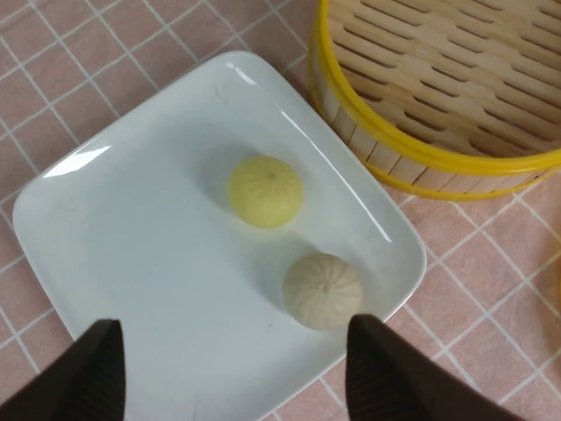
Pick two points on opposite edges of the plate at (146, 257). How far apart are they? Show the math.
Actual size ~ 25.0 cm
Edge pixels: (125, 115), (312, 381)
Apparent size = sqrt((312 - 125)**2 + (381 - 115)**2) = 325 px
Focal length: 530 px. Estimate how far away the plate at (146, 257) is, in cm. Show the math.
Distance from the camera = focal length * actual size / apparent size = 530 * 25.0 / 325 = 40.8 cm
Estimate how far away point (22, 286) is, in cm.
41.5
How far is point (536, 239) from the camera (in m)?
0.40
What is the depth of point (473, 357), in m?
0.38
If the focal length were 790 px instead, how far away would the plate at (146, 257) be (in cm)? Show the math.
Distance from the camera = focal length * actual size / apparent size = 790 * 25.0 / 325 = 60.8 cm
